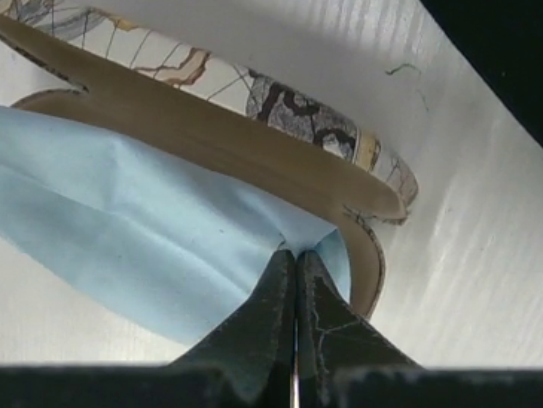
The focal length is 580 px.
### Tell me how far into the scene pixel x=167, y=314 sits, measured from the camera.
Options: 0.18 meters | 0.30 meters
0.18 meters

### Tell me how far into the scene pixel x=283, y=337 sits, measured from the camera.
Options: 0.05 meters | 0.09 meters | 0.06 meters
0.09 meters

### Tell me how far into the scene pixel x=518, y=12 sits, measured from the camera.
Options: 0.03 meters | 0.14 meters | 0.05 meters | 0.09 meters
0.14 meters

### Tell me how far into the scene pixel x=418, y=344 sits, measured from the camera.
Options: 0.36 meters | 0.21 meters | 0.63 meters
0.21 meters

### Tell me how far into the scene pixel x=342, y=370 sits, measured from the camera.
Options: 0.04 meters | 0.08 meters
0.08 meters

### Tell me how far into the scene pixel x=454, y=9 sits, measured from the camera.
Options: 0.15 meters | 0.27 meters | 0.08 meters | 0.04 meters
0.15 meters

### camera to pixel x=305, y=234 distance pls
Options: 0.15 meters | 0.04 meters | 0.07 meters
0.15 meters

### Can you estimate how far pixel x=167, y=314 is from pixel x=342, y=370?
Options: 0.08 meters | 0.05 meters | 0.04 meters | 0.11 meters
0.11 meters

